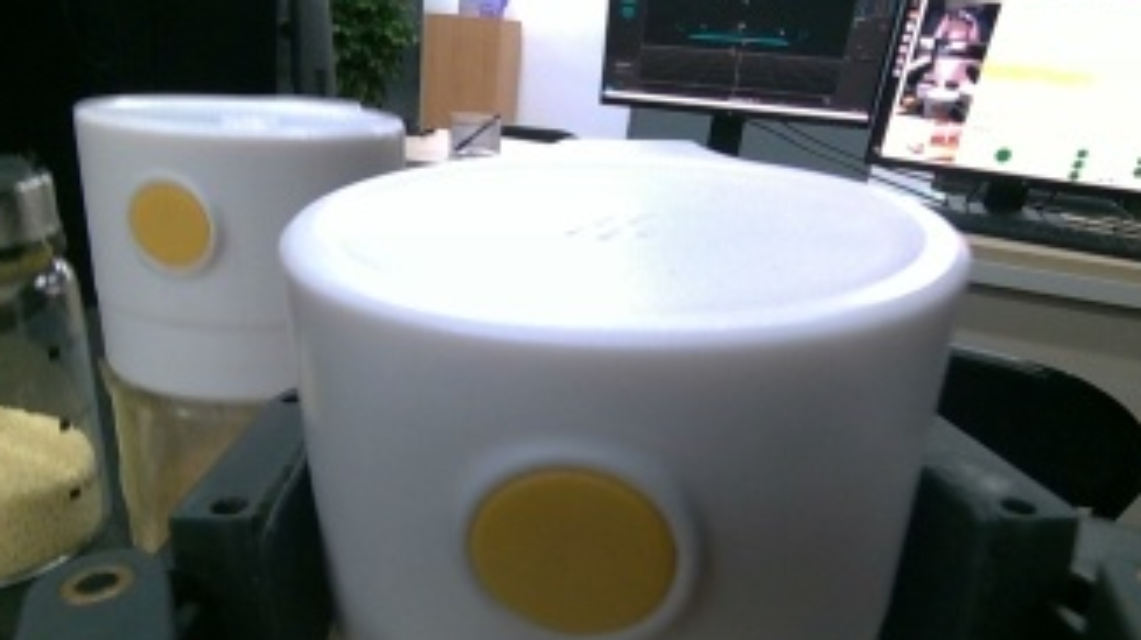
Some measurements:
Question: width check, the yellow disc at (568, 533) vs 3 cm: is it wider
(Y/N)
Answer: N

